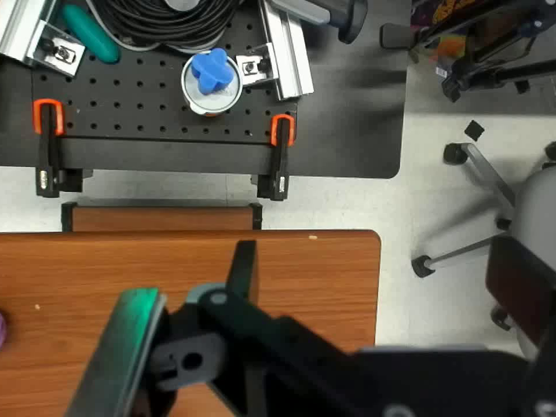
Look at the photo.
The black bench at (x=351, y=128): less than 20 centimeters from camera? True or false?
False.
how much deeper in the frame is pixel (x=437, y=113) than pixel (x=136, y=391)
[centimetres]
122.7 centimeters.
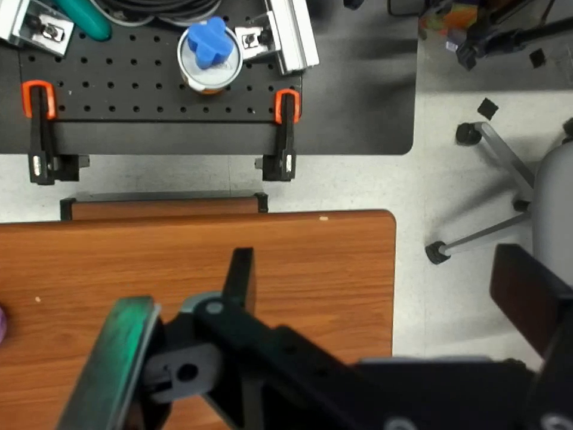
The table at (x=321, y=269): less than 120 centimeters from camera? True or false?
True.
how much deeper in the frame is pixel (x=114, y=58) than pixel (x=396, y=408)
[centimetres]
41.1 centimeters.
